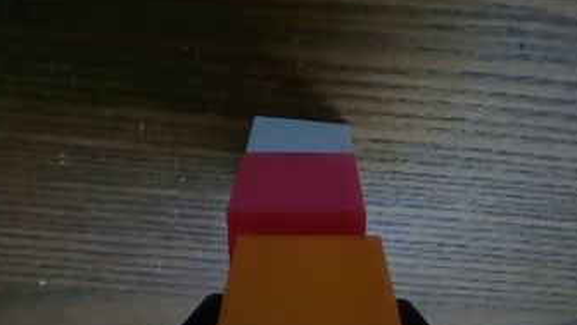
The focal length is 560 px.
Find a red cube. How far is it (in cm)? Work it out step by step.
Location: (298, 196)
Endpoints: (235, 184), (357, 171)
Span in the image = sqrt((357 - 235)^2 + (184 - 171)^2) = 123 px
Real span ≈ 2.6 cm
Distance from the camera = focal length * real span / span in the image = 560 * 2.6 / 123 = 11.8 cm
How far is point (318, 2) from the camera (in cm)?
14.1
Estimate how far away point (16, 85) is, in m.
0.15
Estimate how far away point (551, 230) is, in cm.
16.3
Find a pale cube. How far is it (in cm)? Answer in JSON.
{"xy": [298, 135], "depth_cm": 14.2}
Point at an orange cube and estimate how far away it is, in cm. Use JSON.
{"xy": [304, 313], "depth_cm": 8.1}
